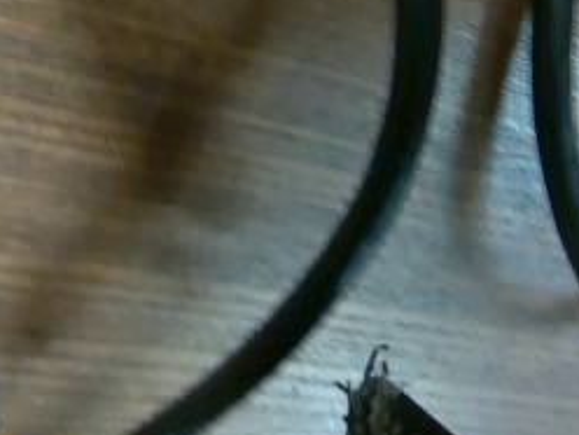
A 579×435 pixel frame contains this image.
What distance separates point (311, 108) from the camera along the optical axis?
108mm

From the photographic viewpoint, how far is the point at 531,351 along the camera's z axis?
0.147 m

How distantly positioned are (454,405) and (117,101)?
0.087 metres

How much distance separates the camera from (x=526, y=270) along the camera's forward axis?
0.137m

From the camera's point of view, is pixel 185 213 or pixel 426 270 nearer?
pixel 185 213

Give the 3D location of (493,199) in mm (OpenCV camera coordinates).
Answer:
(32, -3, 127)

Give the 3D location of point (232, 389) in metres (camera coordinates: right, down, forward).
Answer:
(-0.010, 0.028, 0.126)

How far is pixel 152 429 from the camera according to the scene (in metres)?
0.124

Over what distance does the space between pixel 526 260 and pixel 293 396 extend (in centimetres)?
4.5

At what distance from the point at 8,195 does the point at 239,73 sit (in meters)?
0.035

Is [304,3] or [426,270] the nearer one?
[304,3]

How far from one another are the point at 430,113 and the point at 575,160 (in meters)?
0.027

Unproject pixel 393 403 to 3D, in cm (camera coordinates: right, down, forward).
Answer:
(1.1, 2.0, 8.9)

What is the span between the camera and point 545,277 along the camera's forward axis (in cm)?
13.9

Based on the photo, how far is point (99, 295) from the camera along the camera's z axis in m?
0.109

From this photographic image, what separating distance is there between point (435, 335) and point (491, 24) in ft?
0.176

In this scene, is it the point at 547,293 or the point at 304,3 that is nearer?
the point at 304,3

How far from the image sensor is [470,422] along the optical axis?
0.150m

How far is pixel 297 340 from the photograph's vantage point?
12.6 centimetres

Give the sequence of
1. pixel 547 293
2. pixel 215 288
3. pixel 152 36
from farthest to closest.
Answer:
pixel 547 293 > pixel 215 288 > pixel 152 36

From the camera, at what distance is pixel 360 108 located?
0.110 m

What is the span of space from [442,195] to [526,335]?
0.037 metres

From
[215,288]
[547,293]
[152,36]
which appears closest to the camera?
[152,36]
